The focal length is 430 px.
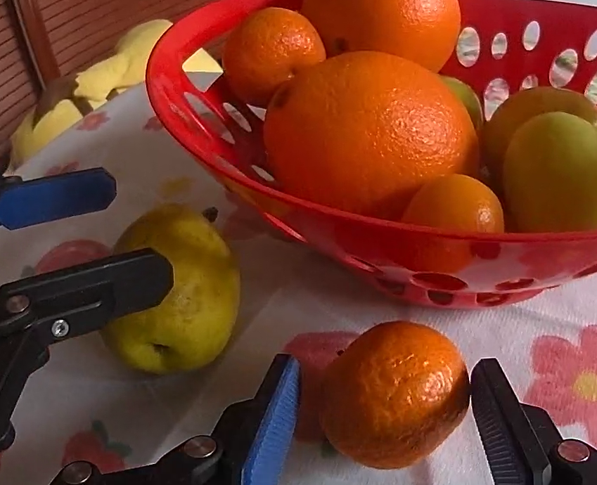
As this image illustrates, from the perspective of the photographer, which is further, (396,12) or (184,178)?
(184,178)

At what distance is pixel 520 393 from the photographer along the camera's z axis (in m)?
0.133

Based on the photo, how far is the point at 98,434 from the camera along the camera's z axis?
152 millimetres

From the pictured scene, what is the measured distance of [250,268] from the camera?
0.668ft

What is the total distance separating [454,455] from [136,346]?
0.113m

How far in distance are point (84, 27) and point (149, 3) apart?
0.574 ft

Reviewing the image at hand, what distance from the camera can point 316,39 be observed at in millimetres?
173

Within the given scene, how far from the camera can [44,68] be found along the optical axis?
69.2 centimetres

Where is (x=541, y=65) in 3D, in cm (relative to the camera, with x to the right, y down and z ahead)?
(13.9, -10.8, 21.3)

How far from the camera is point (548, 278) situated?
95 millimetres

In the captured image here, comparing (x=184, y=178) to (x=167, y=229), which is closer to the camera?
(x=167, y=229)

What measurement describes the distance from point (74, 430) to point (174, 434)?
0.050 metres

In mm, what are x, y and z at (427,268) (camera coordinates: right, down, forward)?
(29, 6, 94)

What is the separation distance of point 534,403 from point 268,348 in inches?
4.08

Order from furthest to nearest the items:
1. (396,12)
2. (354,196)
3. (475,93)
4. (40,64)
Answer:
1. (40,64)
2. (475,93)
3. (396,12)
4. (354,196)

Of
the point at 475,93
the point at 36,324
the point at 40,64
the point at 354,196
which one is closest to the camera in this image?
the point at 36,324

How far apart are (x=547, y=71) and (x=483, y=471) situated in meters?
0.219

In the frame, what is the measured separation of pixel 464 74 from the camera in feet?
0.784

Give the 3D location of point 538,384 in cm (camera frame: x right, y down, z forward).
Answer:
(8.5, 5.2, 13.3)

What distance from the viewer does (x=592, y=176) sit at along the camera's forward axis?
117 millimetres

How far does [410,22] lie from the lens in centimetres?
16.7

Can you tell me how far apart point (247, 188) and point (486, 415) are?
0.255ft
